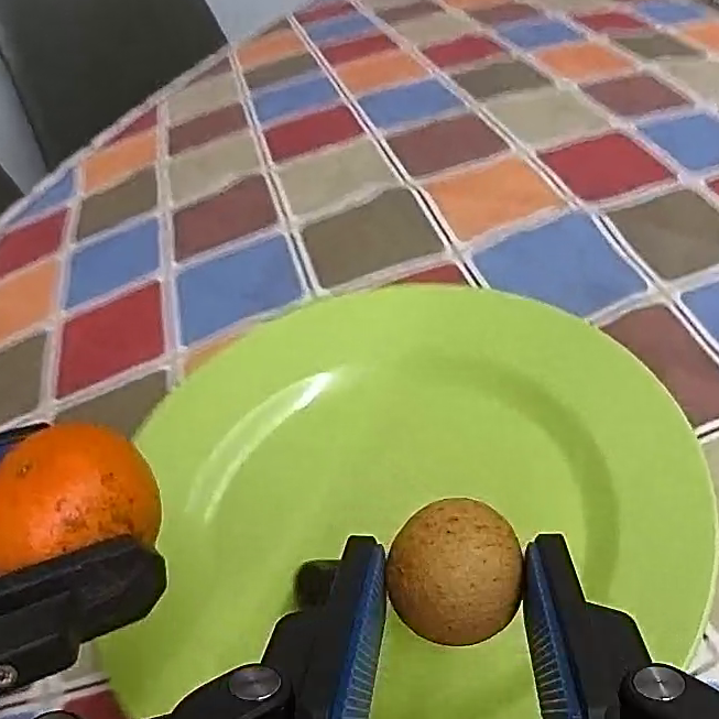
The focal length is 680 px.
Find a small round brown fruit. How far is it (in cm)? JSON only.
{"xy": [453, 555], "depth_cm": 11.3}
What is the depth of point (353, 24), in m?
0.63
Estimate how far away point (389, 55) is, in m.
0.55
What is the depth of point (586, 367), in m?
0.26
